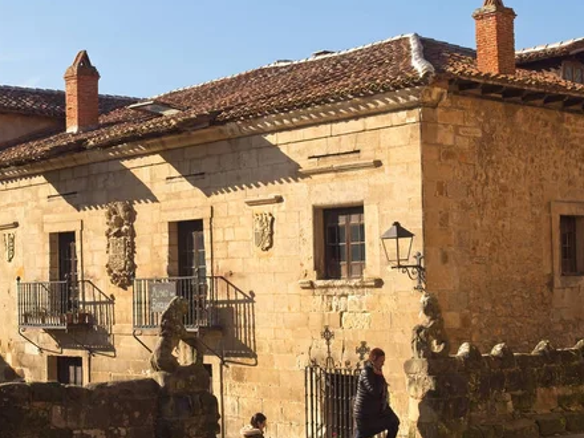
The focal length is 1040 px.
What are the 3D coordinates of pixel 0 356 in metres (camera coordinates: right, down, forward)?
(-6.20, 2.93, 21.97)

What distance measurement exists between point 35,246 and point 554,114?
35.2 ft

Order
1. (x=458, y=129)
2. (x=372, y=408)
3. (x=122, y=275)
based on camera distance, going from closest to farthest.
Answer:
1. (x=372, y=408)
2. (x=458, y=129)
3. (x=122, y=275)

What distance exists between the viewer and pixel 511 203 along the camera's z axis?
15.0 m

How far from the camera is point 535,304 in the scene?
49.7 feet

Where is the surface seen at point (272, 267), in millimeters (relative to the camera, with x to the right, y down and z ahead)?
(-293, 736, 15779)

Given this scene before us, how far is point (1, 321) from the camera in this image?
862 inches

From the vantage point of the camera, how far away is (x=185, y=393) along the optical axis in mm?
9788

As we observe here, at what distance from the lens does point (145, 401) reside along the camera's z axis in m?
9.64

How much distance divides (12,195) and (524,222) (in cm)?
1135

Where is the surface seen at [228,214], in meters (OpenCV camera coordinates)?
(-1.01, -0.07, 16.60)

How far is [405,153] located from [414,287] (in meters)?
1.79

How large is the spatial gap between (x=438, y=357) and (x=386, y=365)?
313 cm

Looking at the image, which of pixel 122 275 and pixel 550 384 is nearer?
pixel 550 384

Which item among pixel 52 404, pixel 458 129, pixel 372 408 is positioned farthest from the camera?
pixel 458 129

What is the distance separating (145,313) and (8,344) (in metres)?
5.25

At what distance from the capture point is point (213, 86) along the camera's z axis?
21338mm

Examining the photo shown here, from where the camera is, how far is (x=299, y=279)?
15361mm

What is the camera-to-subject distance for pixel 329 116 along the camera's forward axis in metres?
14.8

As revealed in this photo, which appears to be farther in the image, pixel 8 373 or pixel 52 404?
pixel 8 373

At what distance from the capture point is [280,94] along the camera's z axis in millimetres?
16345

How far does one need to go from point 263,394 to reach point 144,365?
119 inches

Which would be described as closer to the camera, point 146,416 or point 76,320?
point 146,416
